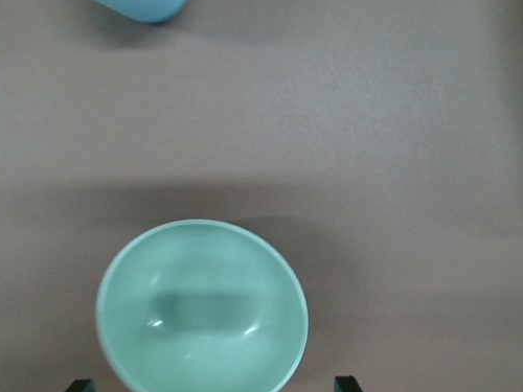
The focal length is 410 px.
Distance from the claw tips to the green bowl at x=201, y=316 is estimated at 14 centimeters.
